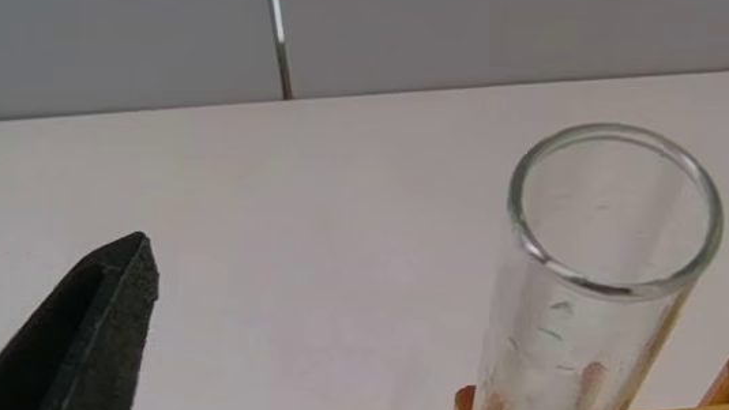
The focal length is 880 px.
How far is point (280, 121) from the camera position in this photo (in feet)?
1.158

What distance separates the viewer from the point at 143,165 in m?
0.340

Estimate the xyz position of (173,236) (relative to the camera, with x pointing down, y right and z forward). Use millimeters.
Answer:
(12, -68, 318)

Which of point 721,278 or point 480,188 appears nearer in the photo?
point 721,278

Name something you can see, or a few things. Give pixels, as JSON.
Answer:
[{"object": "blue tube", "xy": [572, 349]}]

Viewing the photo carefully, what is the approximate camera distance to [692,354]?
0.919ft

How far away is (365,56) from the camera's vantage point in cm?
34.4

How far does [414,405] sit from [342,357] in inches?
1.15

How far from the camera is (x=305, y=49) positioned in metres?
0.340

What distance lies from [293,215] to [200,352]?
2.49 inches

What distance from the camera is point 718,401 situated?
0.637 ft

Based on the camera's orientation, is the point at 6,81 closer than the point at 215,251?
No

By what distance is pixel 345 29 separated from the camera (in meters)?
0.334

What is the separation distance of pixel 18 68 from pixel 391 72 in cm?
14.1

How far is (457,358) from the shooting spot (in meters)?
0.282

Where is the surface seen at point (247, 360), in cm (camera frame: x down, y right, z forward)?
(5.1, -3.8, 28.5)

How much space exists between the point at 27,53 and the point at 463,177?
167 mm
